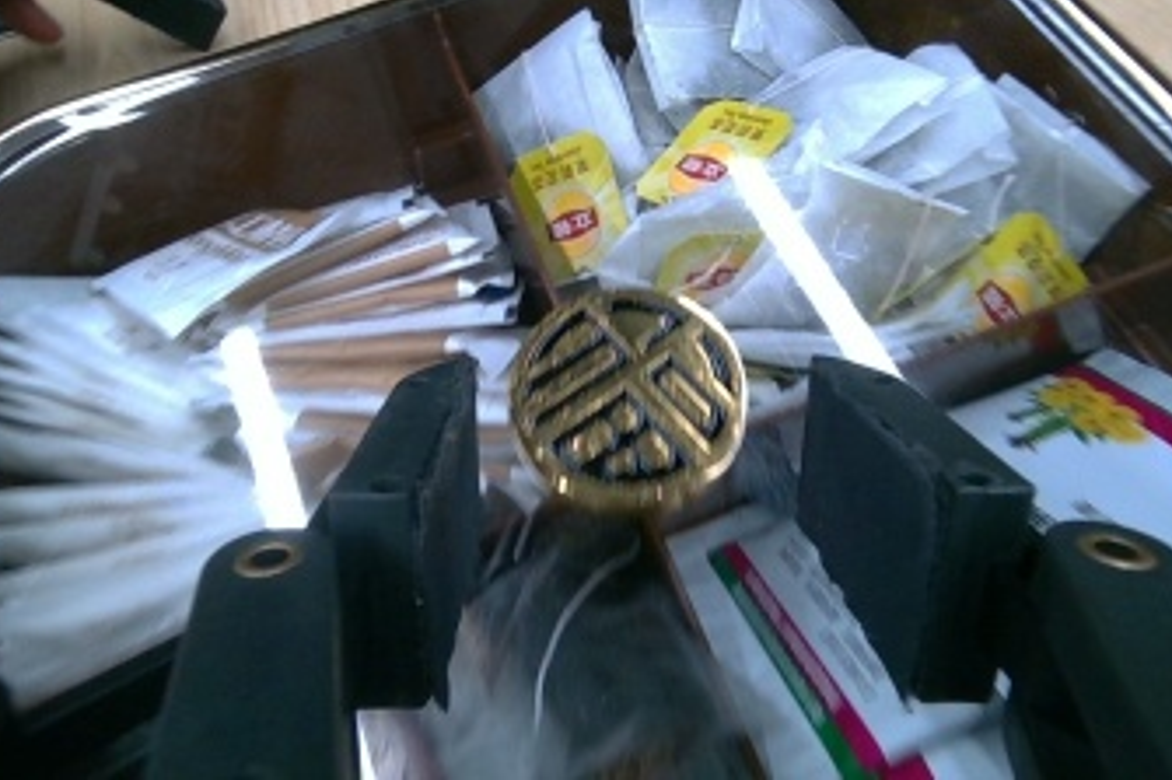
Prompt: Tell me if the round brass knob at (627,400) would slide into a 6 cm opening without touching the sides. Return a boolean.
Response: True

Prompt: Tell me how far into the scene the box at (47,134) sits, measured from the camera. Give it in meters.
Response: 0.170 m

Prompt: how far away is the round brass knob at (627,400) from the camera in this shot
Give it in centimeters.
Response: 10.6 cm

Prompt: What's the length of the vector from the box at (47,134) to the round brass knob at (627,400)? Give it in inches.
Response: 6.0 in

